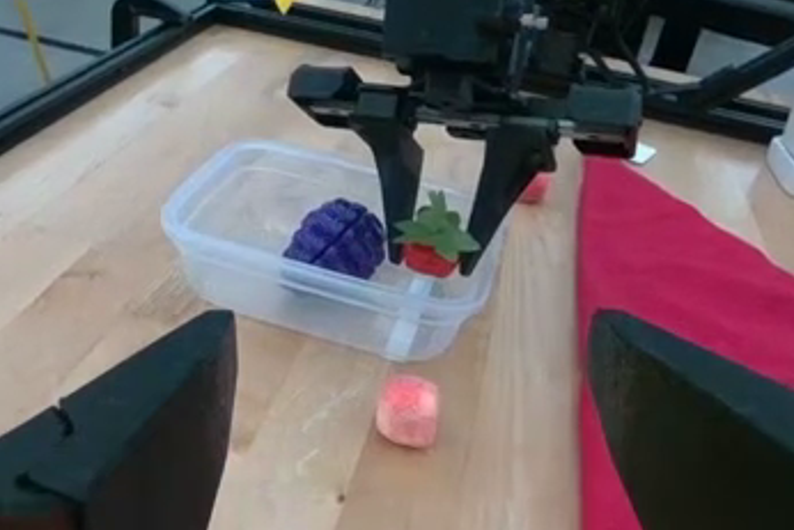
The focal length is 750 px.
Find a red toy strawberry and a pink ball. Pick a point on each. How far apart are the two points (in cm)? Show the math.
Red toy strawberry: pixel (432, 237), depth ≈ 36.4 cm
Pink ball: pixel (407, 409), depth ≈ 32.5 cm
Difference in the image plane ≈ 7.6 cm
Depth difference = 36.4 - 32.5 = 3.9 cm
Straight-line distance = sqrt(difference in the image plane^2 + depth difference^2) = sqrt(7.6^2 + 3.9^2) = 8.5 cm
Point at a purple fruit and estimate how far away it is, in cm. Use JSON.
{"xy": [336, 244], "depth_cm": 39.7}
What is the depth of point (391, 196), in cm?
38.7
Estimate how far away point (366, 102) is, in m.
0.38
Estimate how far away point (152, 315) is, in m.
0.39
